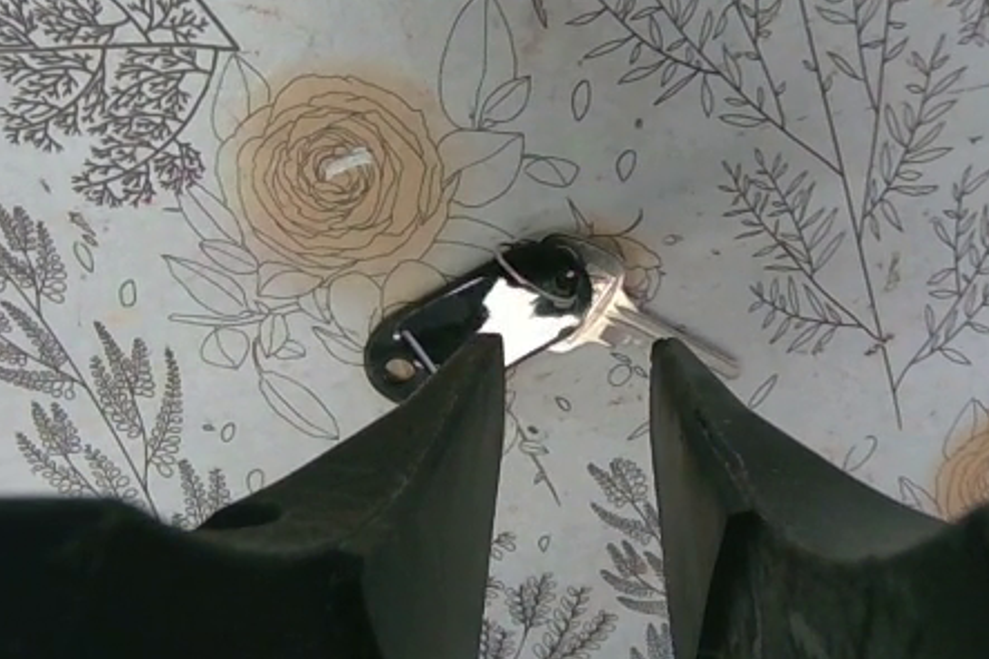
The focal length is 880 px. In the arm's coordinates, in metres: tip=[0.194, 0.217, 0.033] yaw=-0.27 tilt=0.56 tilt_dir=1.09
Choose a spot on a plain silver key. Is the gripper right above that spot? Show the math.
Plain silver key: at (612, 322)
Going straight down, the gripper lands at: (560, 302)
Gap right in the image ≈ 0.011 m
Gap up in the image ≈ -0.006 m
Image right, in the arm's axes = (cos(yaw), sin(yaw)) = (cos(-0.27), sin(-0.27)) = (0.964, -0.267)
Image up, in the arm's axes = (-sin(yaw), cos(yaw)) = (0.267, 0.964)
Move = gap right · image right + gap up · image up = 0.011 · (0.964, -0.267) + (-0.006) · (0.267, 0.964) = (0.009, -0.009) m
New position = tip + move = (0.194, 0.217) + (0.009, -0.009) = (0.203, 0.208) m
Distance to move = √(0.009² + (-0.009)²) = 0.013 m
Lined up (within 0.02 m)? 0.013 < 0.02, so yes
